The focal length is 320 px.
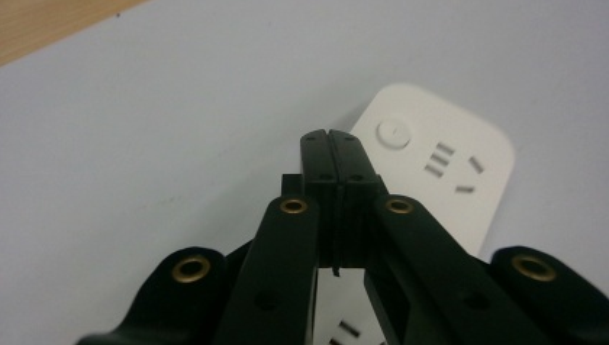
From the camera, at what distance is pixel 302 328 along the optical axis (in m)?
0.05

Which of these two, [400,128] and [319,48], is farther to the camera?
[319,48]

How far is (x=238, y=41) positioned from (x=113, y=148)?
10.1cm

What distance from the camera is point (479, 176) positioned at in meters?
0.13

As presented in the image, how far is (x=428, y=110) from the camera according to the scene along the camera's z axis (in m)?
0.15

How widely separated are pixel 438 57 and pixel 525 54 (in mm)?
60

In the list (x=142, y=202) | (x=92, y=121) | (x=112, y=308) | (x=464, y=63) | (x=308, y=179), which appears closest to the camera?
(x=308, y=179)

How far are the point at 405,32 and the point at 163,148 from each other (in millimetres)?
172

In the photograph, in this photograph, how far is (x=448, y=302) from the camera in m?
0.05

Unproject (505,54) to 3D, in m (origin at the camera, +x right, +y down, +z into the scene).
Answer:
(0.134, -0.079, 0.208)

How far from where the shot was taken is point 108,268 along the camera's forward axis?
141 millimetres

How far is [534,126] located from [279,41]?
0.16m

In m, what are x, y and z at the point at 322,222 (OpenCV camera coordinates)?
(0.005, 0.014, 0.085)

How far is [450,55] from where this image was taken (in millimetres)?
205

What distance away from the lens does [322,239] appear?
86mm

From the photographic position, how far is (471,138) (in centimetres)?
14.2

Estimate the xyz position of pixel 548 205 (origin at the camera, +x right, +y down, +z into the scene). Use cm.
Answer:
(12.7, 1.7, 16.2)

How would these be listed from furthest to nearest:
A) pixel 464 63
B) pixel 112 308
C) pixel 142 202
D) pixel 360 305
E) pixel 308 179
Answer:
1. pixel 464 63
2. pixel 142 202
3. pixel 112 308
4. pixel 360 305
5. pixel 308 179

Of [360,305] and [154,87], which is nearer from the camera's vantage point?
[360,305]

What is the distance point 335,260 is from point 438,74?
0.16m

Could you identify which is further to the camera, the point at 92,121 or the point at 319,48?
the point at 319,48

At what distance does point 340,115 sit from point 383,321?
0.13 m

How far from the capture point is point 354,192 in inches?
3.26
